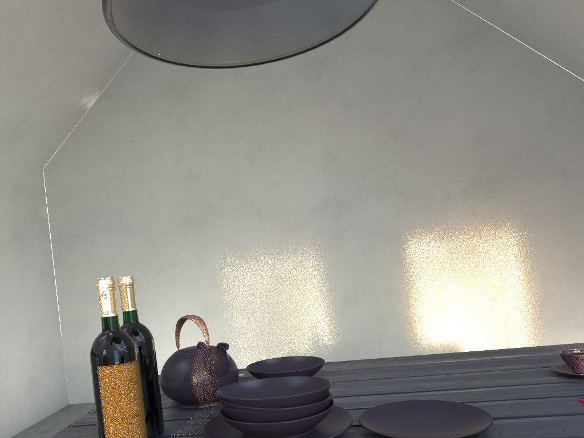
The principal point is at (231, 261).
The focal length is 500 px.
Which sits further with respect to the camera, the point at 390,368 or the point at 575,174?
the point at 575,174

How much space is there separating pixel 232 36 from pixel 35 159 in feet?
14.2

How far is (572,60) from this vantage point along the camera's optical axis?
4.05m

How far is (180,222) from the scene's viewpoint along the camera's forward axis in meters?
4.77

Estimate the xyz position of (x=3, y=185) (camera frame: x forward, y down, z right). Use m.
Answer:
(4.32, -0.66, -1.96)

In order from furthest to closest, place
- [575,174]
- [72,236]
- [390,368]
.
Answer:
[72,236], [575,174], [390,368]

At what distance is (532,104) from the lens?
4250mm

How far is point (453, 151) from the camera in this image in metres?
4.36

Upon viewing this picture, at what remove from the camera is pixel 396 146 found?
14.5 feet

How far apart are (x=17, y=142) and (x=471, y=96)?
3996mm

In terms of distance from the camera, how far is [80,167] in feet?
16.2

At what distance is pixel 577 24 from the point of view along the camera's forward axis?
12.1 ft

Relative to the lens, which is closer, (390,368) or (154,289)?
(390,368)

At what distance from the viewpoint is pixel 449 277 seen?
14.3ft

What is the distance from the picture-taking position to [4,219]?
14.0ft

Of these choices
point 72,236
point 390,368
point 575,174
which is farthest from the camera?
point 72,236

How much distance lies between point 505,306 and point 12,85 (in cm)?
442

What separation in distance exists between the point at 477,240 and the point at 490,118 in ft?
3.48

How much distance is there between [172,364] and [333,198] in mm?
3534

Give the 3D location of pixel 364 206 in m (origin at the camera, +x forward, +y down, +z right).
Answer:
(4.48, -0.49, 1.21)

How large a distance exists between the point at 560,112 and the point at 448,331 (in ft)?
6.84

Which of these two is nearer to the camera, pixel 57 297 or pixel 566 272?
pixel 566 272

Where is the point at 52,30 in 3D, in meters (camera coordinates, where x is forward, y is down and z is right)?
(3.82, -1.77, -1.34)
